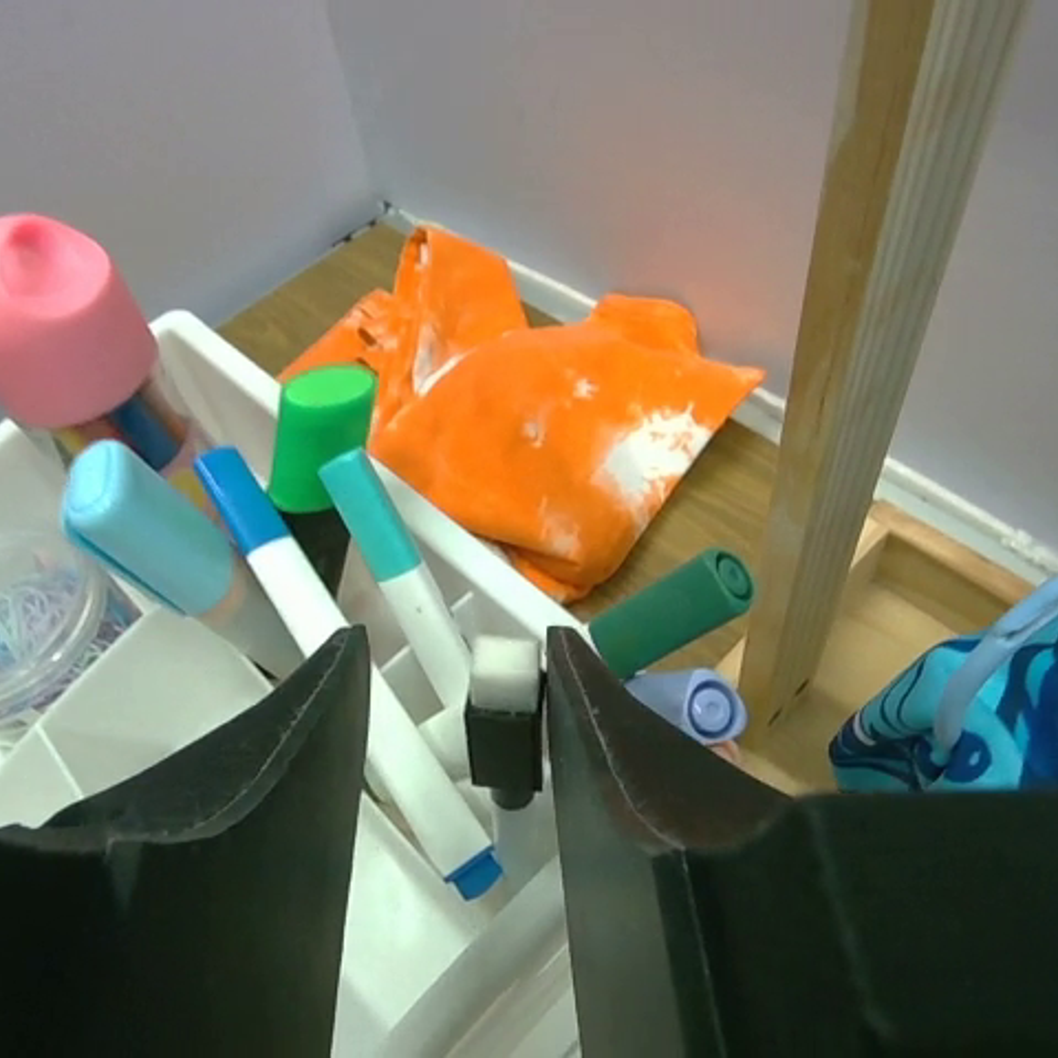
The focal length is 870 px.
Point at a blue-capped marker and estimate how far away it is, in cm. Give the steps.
Pixel: (179, 563)
Endpoints: (155, 599), (216, 526)
Size in the image = √((216 − 155)² + (599 − 526)²) = 95 px
Real size ≈ 2.0 cm
Distance from the camera = focal length × real size / size in the image = 870 × 2.0 / 95 = 18.3 cm
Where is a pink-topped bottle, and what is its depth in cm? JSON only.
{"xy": [40, 314], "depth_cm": 19.6}
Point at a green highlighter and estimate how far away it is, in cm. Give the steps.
Pixel: (702, 594)
Endpoints: (655, 583), (689, 639)
Size in the image = √((689 − 655)² + (639 − 583)²) = 66 px
Real size ≈ 1.1 cm
Distance from the camera = focal length × real size / size in the image = 870 × 1.1 / 66 = 14.5 cm
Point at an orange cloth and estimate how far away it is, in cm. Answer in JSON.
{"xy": [552, 439], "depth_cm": 51.6}
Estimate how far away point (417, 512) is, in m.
0.221
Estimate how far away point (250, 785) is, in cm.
8.3
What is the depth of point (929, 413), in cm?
50.5
